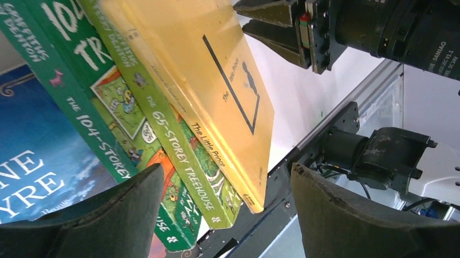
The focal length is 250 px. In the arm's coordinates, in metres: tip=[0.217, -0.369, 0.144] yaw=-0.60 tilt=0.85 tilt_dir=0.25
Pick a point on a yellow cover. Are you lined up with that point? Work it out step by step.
Yellow cover: at (184, 36)
Where the gripper would land, going straight down: (196, 152)
Error right in the picture ~ -0.002 m
Error up in the picture ~ 0.077 m
Picture right, in the arm's axes = (cos(yaw), sin(yaw)) = (cos(-0.60), sin(-0.60)) = (0.825, -0.565)
Picture up, in the arm's axes = (-sin(yaw), cos(yaw)) = (0.565, 0.825)
Move = error right * picture right + error up * picture up = -0.002 * (0.825, -0.565) + 0.077 * (0.565, 0.825) = (0.042, 0.065) m
Goal = tip + move = (0.217, -0.369) + (0.042, 0.065) = (0.259, -0.304) m
Distance to move = sqrt(0.042**2 + 0.065**2) = 0.077 m
Lined up (within 0.02 m)? 0.077 >= 0.02, so no
